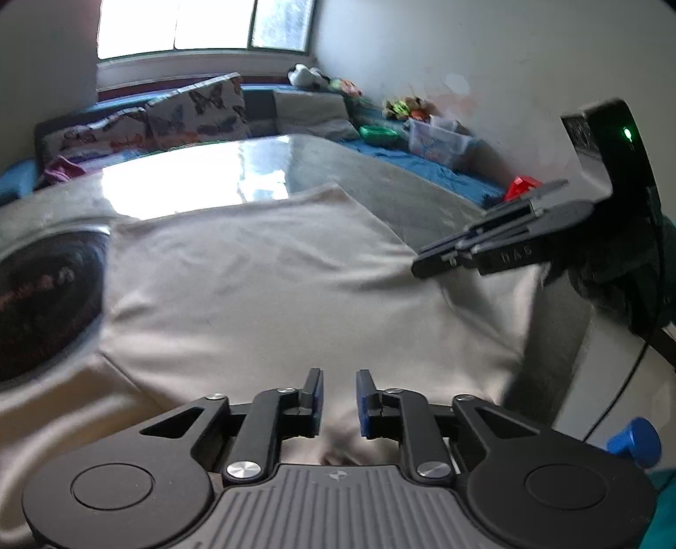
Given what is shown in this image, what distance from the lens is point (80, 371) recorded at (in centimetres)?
13.5

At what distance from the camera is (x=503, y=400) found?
0.584ft

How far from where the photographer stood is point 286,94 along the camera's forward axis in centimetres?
199.3

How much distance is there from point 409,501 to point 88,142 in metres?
1.88

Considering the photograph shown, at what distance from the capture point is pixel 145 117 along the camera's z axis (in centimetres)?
141.5

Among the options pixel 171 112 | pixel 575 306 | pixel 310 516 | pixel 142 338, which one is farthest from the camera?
pixel 171 112

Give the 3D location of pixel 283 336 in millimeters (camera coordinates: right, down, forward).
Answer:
(-35, 40, 205)

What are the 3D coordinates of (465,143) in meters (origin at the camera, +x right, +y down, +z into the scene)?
(0.800, -0.842, 1.830)

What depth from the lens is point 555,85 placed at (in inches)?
56.18

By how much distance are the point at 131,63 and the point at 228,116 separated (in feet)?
3.59

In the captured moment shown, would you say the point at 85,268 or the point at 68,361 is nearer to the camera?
the point at 68,361

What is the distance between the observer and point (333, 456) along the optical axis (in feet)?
0.42

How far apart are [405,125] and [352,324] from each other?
224.9 centimetres

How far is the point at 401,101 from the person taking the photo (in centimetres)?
222.2

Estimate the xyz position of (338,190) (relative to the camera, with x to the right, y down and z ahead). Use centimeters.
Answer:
(0.0, -10.6, 40.4)

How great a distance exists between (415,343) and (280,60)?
124.97 inches

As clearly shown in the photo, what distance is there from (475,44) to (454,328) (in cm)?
236.4

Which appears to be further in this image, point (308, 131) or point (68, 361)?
point (308, 131)

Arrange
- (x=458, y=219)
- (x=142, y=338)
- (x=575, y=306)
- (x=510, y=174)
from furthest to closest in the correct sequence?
(x=510, y=174) → (x=458, y=219) → (x=575, y=306) → (x=142, y=338)

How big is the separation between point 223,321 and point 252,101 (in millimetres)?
2128

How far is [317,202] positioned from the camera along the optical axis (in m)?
0.39

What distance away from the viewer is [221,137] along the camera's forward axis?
1729mm

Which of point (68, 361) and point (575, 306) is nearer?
point (68, 361)
